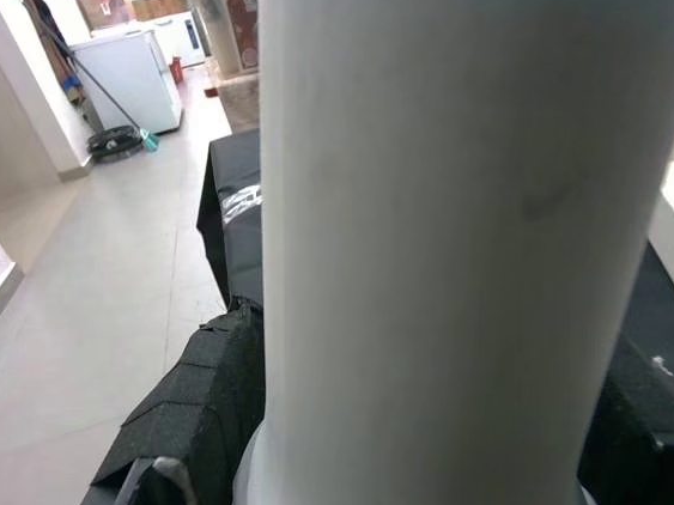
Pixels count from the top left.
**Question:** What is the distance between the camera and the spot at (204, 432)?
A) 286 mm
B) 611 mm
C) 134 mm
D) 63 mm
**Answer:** D

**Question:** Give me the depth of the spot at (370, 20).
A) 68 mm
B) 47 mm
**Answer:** B

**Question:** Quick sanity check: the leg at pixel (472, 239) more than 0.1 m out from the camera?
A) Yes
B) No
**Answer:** B

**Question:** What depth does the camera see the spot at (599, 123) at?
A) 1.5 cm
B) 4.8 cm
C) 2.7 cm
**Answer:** B

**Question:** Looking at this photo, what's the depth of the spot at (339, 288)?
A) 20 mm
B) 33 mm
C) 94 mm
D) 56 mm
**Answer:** D

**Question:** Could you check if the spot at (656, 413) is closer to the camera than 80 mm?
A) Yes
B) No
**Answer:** A

